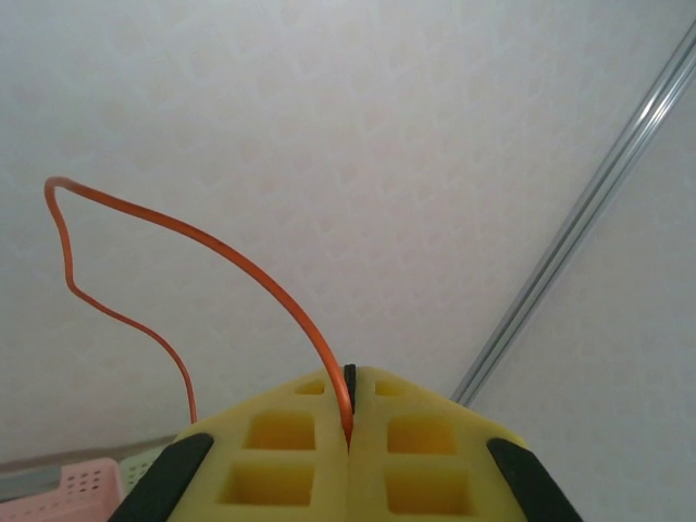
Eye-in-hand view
pixel (605, 38) z distance from camera: 56.1 centimeters
farther from camera (pixel (257, 361) vs pixel (158, 210)): pixel (257, 361)
camera range to pixel (587, 46): 55.6 centimeters
more remote of pixel (200, 201) and pixel (227, 398): pixel (227, 398)
estimated depth of pixel (445, 78): 49.2 centimeters
